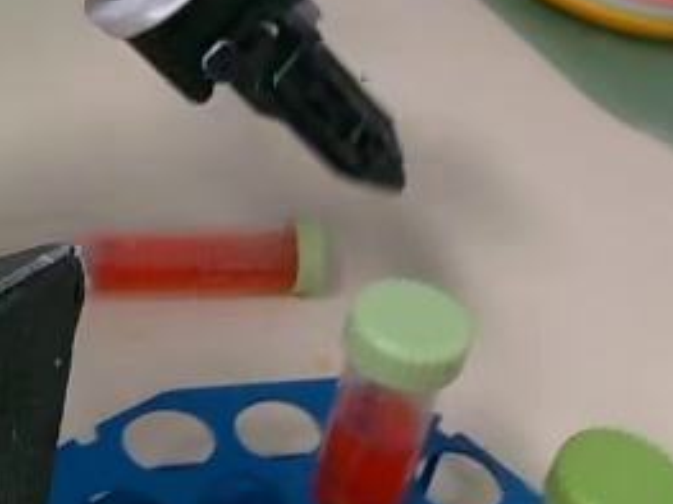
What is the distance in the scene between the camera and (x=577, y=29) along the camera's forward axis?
78.6 cm

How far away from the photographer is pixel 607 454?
246 mm

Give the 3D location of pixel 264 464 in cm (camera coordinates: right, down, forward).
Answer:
(-2.1, 6.5, 31.5)

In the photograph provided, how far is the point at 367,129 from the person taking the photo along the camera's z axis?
0.380m

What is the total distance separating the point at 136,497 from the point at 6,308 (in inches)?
9.06

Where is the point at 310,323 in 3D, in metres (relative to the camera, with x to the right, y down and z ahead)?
(-0.010, 0.030, 0.439)

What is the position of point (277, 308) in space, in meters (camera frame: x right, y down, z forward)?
(-0.025, 0.024, 0.442)

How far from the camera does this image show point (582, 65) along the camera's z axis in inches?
28.93

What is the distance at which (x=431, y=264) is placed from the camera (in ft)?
1.601

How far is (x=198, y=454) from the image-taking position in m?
0.360

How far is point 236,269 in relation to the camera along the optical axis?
43.0cm

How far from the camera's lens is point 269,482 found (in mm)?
310

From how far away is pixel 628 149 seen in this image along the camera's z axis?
2.098 ft
